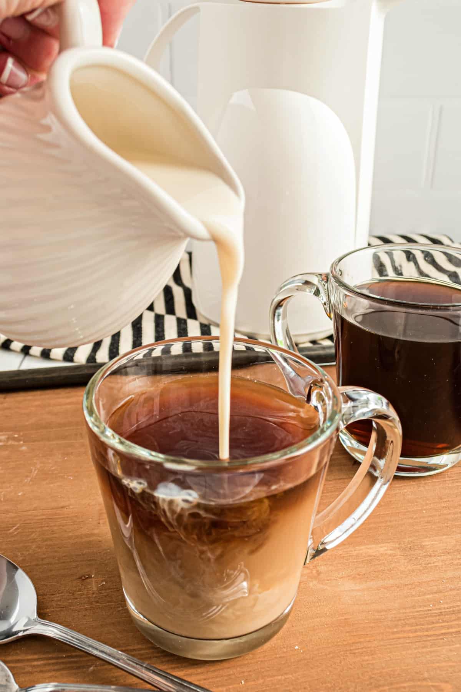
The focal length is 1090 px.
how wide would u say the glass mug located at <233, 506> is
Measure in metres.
roughly 0.104 metres

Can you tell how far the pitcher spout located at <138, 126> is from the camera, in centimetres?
roughly 39.9 centimetres

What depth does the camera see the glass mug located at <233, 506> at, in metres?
roughly 0.372 metres

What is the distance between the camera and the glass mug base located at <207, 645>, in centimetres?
roughly 39.8 centimetres

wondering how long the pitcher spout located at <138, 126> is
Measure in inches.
roughly 3.2 inches

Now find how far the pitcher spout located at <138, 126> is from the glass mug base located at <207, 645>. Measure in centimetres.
roughly 19.2 centimetres

